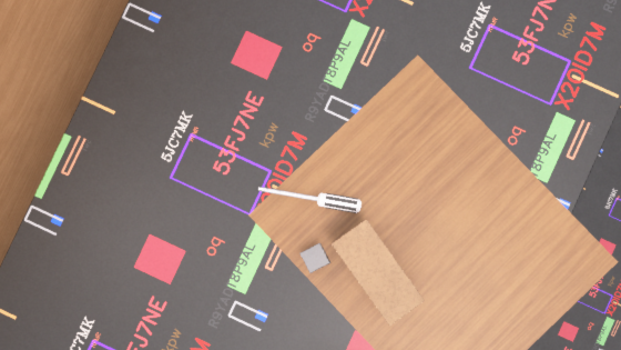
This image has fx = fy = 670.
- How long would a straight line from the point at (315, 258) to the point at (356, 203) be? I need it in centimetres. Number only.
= 8.7
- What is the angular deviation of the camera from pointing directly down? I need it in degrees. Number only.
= 9
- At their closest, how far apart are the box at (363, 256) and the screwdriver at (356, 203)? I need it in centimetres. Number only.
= 1.7
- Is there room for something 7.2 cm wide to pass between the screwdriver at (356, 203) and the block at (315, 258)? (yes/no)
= No.
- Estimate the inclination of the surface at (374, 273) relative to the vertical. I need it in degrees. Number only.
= 90
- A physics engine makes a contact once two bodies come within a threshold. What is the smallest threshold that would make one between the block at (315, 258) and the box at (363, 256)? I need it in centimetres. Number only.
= 1.5
